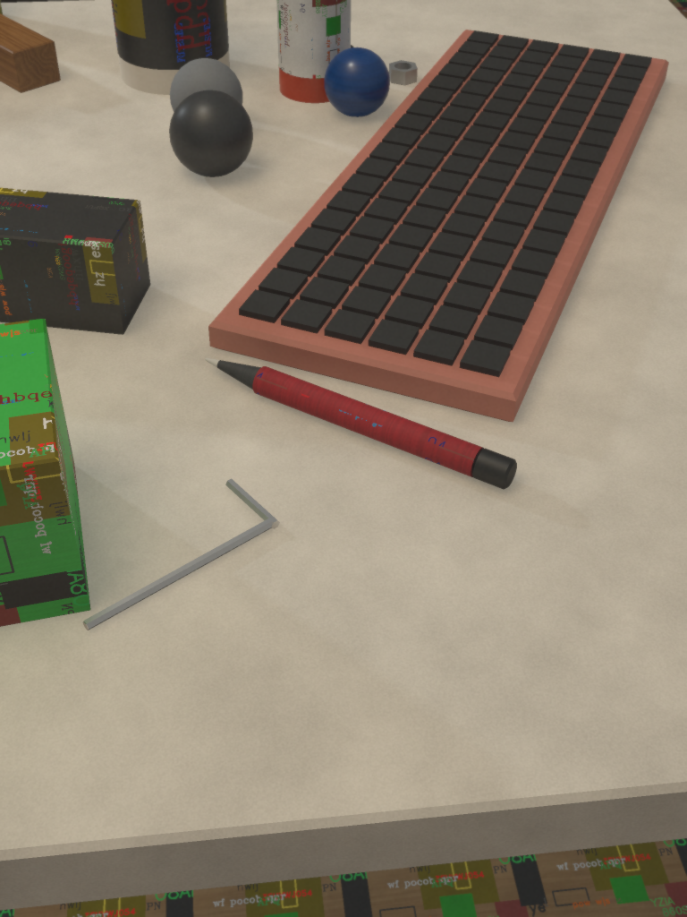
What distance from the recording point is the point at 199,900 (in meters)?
1.233

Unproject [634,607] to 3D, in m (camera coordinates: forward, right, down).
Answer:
(0.353, 0.094, 0.048)

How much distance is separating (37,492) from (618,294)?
29.0cm

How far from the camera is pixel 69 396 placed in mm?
433

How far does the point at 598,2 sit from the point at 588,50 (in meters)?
0.139

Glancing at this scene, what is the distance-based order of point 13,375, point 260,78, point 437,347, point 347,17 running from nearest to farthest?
point 13,375 < point 437,347 < point 347,17 < point 260,78

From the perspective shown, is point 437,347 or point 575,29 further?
point 575,29

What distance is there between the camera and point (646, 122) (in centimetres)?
62.8

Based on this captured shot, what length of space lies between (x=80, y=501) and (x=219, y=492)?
1.94 inches

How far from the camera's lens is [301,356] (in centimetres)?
44.0

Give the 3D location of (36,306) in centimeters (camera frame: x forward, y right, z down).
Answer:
(46.1, -12.9, -6.4)

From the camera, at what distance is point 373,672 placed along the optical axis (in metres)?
0.333

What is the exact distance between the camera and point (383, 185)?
1.764 feet

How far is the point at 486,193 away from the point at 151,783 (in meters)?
0.334

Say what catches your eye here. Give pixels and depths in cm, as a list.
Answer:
- ball (211, 133): 54.2 cm
- marker (375, 423): 40.7 cm

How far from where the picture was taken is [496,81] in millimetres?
627

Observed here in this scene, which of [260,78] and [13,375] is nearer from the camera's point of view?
[13,375]

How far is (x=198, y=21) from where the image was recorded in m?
0.627
